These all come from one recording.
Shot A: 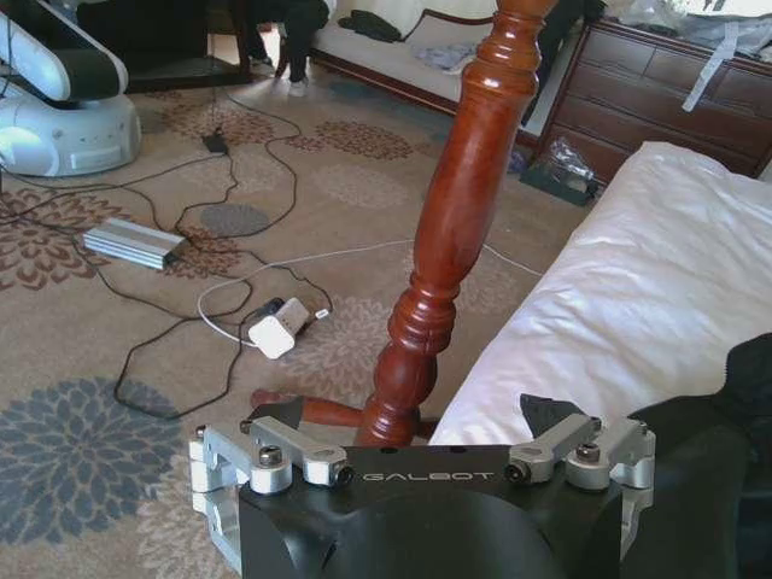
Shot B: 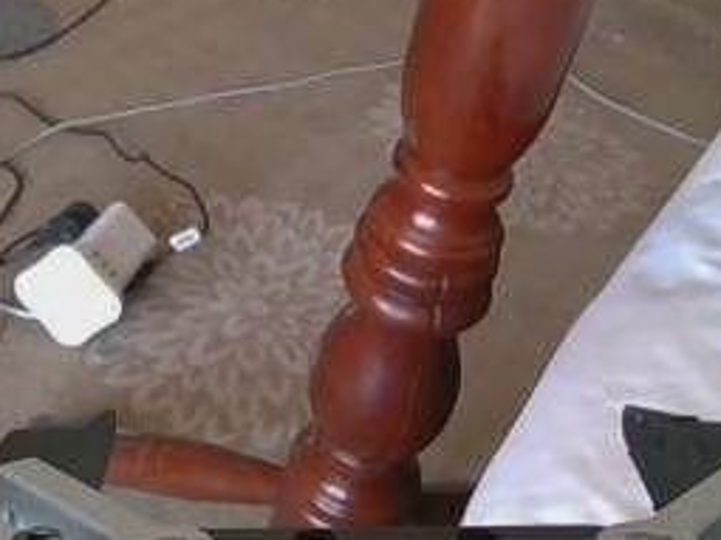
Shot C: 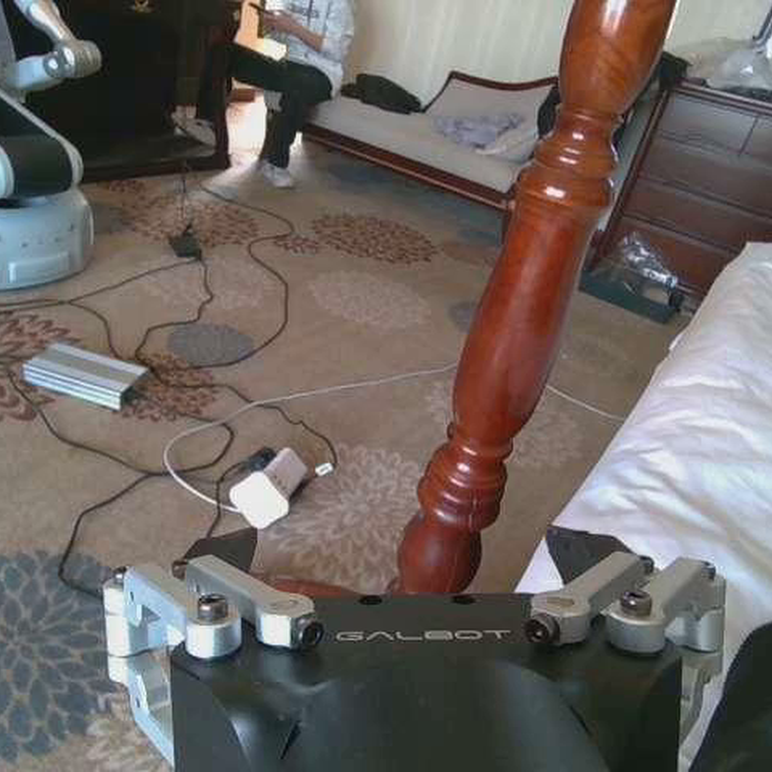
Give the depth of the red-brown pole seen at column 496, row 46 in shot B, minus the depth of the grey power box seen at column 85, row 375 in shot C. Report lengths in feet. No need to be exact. -3 feet.
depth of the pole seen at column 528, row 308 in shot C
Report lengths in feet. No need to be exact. 2 feet.
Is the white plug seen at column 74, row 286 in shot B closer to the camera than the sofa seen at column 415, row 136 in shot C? Yep.
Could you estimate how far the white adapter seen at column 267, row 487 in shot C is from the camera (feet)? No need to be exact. 4 feet.
